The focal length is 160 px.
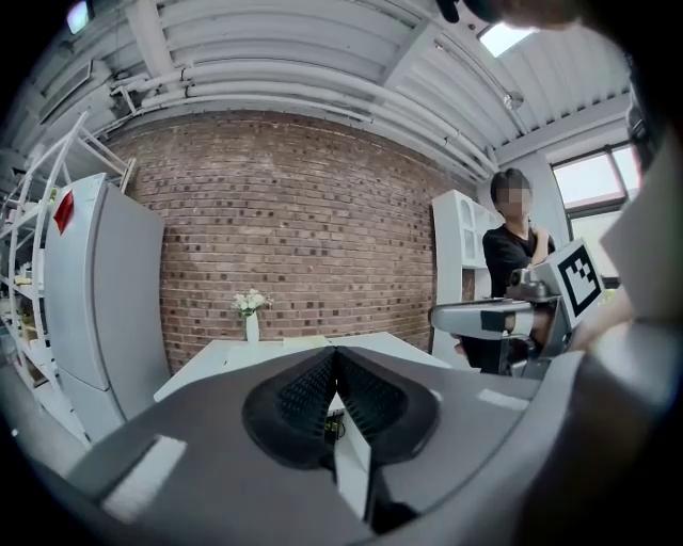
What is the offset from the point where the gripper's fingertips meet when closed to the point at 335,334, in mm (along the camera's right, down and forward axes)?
(-36, 397, 971)

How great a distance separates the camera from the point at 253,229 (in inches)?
36.62

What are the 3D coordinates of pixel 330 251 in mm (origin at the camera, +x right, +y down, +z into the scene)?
(-64, -132, 1091)

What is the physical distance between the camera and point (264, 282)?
3.097 ft

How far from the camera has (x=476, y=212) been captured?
125.0cm

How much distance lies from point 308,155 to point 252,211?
2.009 ft

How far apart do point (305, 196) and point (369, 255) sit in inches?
24.66

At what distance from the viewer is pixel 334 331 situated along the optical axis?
42.55 inches

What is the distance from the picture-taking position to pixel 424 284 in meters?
1.371

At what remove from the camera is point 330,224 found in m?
1.097

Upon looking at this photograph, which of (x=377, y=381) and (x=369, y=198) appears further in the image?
(x=369, y=198)

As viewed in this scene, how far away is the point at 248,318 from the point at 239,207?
2.295ft

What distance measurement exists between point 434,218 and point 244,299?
1674mm

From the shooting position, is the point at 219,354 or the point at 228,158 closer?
the point at 219,354

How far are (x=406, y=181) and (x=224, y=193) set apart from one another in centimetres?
151.1

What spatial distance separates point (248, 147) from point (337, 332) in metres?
1.498

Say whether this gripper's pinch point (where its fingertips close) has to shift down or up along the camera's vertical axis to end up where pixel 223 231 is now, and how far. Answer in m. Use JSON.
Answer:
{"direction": "up", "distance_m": 0.295}

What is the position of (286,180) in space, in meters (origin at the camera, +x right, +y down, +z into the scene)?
(-0.368, -0.624, 1.003)

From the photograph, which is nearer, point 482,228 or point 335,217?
point 335,217

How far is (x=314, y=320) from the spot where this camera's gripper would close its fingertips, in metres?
0.985

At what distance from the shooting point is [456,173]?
1711 millimetres

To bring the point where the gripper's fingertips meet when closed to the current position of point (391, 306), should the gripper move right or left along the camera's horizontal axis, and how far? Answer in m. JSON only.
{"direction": "right", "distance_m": 0.406}

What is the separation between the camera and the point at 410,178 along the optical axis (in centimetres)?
138.1

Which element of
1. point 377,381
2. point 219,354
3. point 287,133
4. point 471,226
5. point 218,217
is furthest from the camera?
point 471,226

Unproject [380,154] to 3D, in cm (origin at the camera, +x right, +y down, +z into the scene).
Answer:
(37.9, -108.2, 127.9)

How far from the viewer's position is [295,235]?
101.6cm

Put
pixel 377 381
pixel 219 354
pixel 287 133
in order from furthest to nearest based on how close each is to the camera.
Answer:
pixel 287 133
pixel 219 354
pixel 377 381
